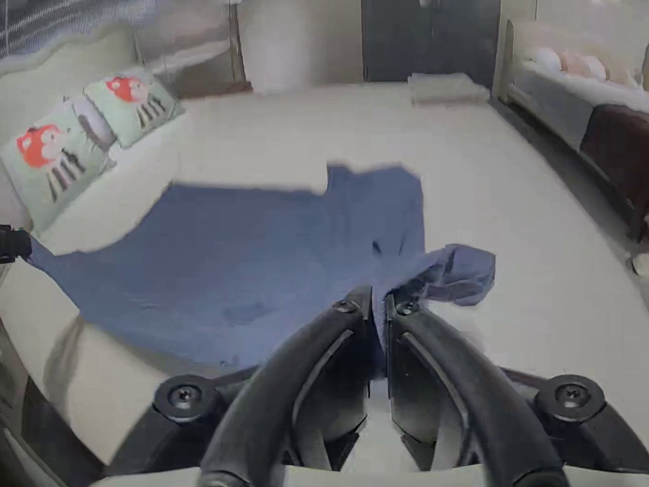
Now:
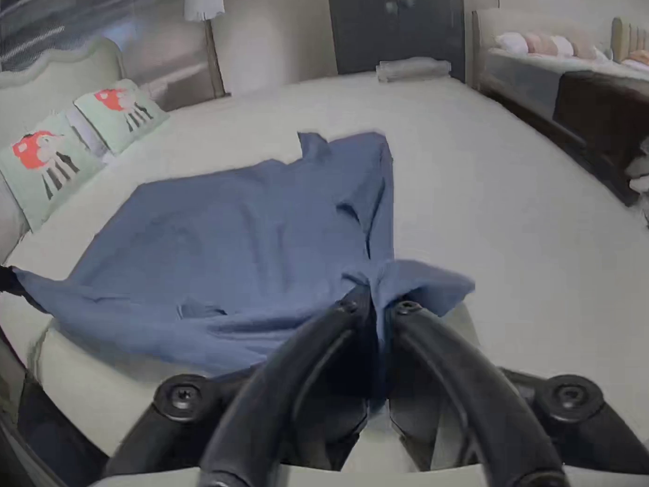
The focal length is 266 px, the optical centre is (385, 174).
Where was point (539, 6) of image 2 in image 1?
[575, 23]
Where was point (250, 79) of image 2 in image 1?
[272, 67]
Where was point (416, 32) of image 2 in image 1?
[448, 36]
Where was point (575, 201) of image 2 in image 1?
[603, 306]
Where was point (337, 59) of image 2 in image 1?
[363, 52]
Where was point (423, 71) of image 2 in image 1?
[457, 97]
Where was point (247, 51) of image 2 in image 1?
[272, 38]
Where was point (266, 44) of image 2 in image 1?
[292, 33]
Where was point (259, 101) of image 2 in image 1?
[281, 108]
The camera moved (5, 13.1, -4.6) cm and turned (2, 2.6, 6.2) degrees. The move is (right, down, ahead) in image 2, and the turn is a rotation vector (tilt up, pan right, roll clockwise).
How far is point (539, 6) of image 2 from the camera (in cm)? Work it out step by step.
Match in image 1: (575, 23)
Lens distortion: too large to triangulate
Depth by eye ≈ 244.9 cm
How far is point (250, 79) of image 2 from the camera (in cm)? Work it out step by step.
Match in image 1: (272, 67)
Lens distortion: too large to triangulate
Depth by eye ≈ 263.5 cm
